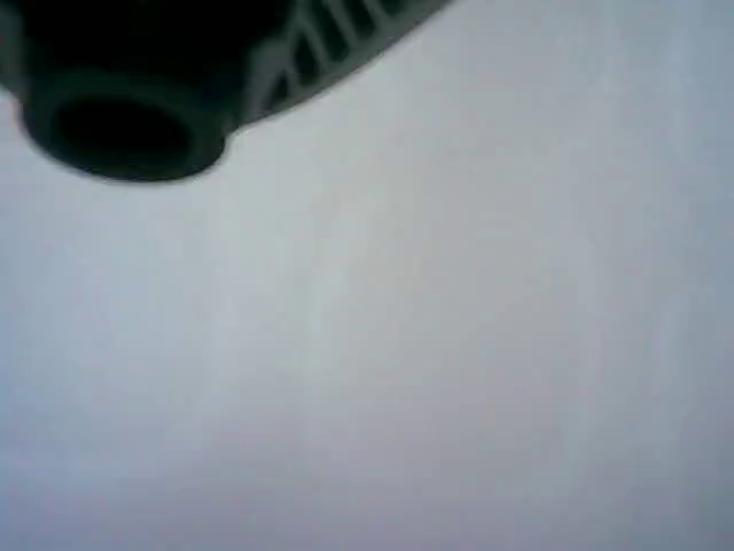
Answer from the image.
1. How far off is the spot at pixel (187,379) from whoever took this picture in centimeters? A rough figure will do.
24 centimeters
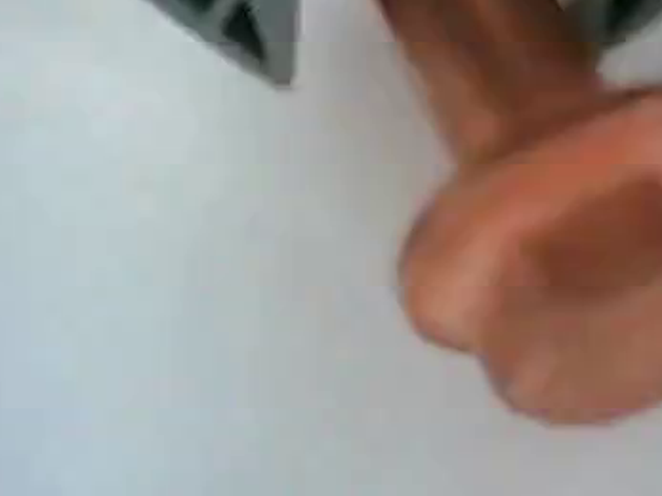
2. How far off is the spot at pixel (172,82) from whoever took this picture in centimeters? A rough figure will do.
12 centimeters
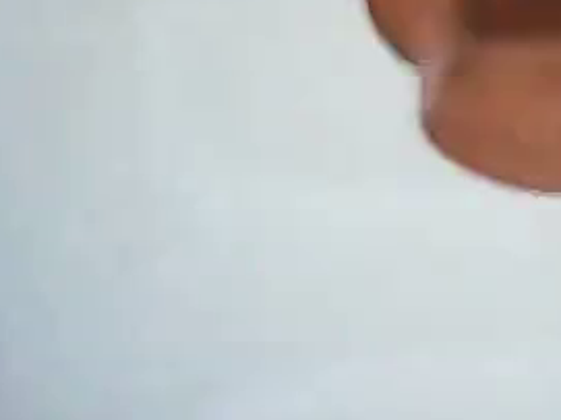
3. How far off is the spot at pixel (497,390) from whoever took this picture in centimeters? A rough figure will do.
23 centimeters
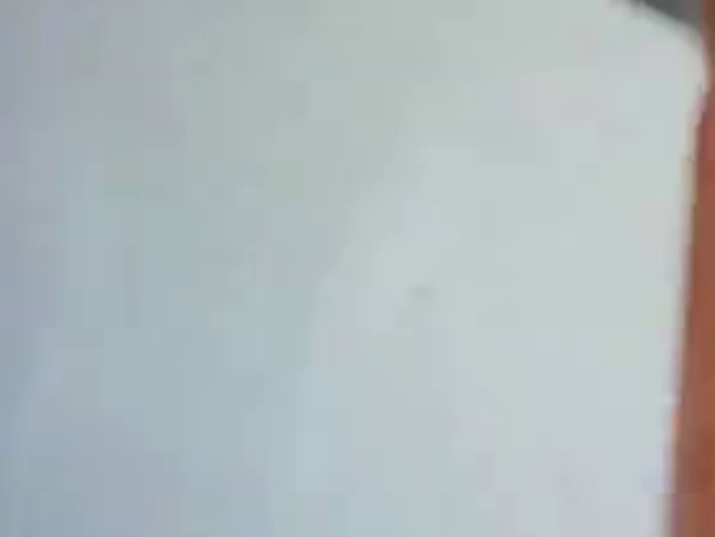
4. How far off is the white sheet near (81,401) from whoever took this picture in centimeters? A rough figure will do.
16 centimeters
